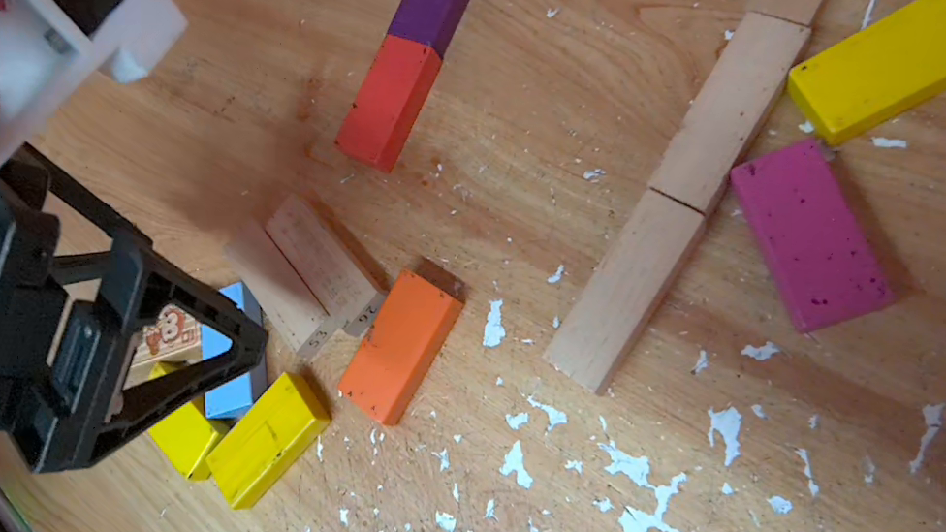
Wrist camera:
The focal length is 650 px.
Physically, the plain wood block at pixel (655, 241) is about 7.5 cm in length.
The straight-line distance between the plain wood block at pixel (655, 241) and the magenta block at pixel (823, 266) is 5.5 cm.
The plain wood block at pixel (655, 241) has a width of 2.6 cm.
